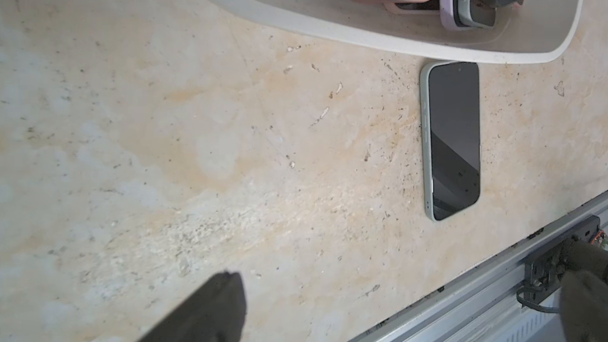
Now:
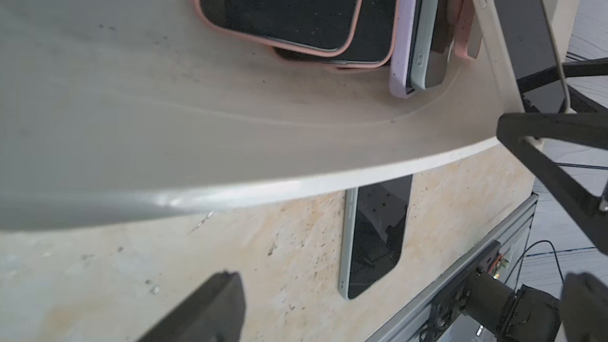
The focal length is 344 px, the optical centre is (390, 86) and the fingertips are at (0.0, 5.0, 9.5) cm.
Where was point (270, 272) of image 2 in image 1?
[367, 176]
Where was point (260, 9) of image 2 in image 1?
out of view
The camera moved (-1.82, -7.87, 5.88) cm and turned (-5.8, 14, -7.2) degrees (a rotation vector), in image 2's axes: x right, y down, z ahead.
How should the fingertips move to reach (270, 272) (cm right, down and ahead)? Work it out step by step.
Match in image 1: (367, 176)
Lens distortion: small
Without the rotation = (367, 176) rotated by (5.8, -14, 7.2) degrees = (271, 134)
Shift in y = 134 − 272 = -138 px
Pixels from centre = 134 − 86 = 48 px
Depth = (focal length × move down − pixels from centre × move ahead) / shift = (344 × (-7.87) − 48 × 5.88) / (-138) = (-2707.28 − 282.24) / (-138) = -2989.52 / (-138) = 21.7 cm
Right of the camera ≈ -7.6 cm
Down from the camera ≈ 11.0 cm
Offset = (right, down, depth) − fingertips = (-7.6, 11.0, 21.7) − (0.0, 5.0, 9.5) = (-7.6, 6.0, 12.2) cm
Would the fingertips close on that exact spot? no
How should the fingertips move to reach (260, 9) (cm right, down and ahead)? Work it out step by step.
Match in image 1: out of view, so can't triangulate
Depth ≈ 15.5 cm
Right of the camera ≈ -5.9 cm
Down from the camera ≈ -3.2 cm
Offset = (right, down, depth) − fingertips = (-5.9, -3.2, 15.5) − (0.0, 5.0, 9.5) = (-5.9, -8.2, 6.0) cm
Would the fingertips close on that exact spot? no
